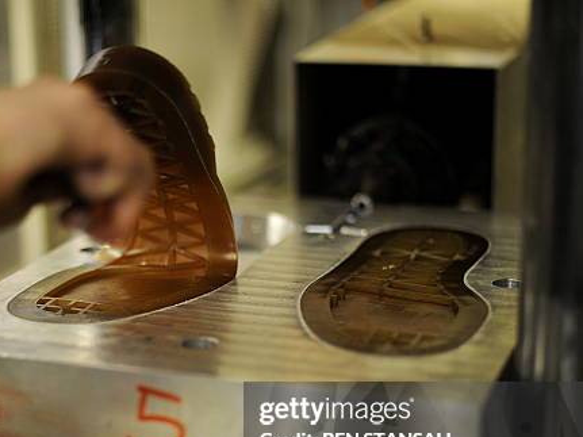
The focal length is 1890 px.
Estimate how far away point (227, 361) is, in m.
1.24
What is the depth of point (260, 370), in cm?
122.2
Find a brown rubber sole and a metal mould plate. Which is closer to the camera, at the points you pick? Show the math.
Brown rubber sole: at (171, 211), depth ≈ 142.3 cm
Metal mould plate: at (198, 371), depth ≈ 121.9 cm
Depths: 121.9 < 142.3
Answer: metal mould plate
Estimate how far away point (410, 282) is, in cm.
142.4
